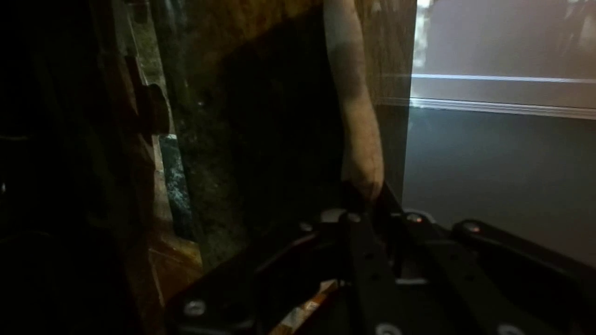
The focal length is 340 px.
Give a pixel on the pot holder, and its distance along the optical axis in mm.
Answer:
(359,120), 155 mm

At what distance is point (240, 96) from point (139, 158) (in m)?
0.169

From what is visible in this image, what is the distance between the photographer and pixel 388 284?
0.086 meters

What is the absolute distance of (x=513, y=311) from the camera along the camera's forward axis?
0.243 ft

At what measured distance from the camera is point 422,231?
0.117m

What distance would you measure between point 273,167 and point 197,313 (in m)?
0.123

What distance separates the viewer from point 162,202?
29.9 cm

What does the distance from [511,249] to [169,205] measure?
0.846 ft

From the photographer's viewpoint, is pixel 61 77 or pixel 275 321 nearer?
pixel 275 321

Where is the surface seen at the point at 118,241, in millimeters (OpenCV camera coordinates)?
(-171, 69, 324)

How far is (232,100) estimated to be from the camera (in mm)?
172

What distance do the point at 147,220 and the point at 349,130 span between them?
0.797ft

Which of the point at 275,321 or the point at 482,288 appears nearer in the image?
the point at 482,288

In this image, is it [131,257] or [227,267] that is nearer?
[227,267]

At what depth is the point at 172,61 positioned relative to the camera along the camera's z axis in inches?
6.41

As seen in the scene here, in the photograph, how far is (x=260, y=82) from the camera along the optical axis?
18.0 centimetres

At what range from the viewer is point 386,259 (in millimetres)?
96

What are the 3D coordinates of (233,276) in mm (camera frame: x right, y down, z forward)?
(-18, 30, 95)
